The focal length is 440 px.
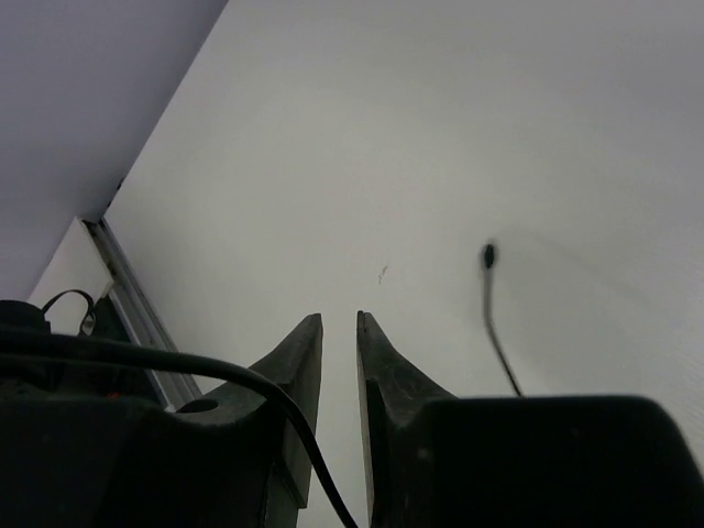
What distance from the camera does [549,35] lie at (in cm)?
27.4

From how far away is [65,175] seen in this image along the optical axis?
0.593m

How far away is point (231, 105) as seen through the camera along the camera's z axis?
475 millimetres

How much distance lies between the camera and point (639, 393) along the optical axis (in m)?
0.200

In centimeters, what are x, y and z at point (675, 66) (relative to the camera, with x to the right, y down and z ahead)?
(17.0, -10.6, 22.7)

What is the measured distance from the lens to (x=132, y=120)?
60.6cm

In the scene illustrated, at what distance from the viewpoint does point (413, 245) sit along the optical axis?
0.293 metres

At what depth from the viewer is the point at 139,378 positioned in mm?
431

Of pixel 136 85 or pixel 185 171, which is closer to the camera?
pixel 185 171

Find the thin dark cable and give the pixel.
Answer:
[219, 369]

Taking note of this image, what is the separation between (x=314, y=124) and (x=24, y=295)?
56.3cm

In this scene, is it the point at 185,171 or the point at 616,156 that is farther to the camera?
the point at 185,171

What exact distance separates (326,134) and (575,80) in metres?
0.194

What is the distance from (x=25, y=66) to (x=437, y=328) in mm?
574

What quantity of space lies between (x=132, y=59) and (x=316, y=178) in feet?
1.268

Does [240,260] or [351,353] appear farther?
[240,260]

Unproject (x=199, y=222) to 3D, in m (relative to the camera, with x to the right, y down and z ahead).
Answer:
(-0.161, -0.046, 0.452)

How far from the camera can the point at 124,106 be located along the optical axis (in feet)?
1.939
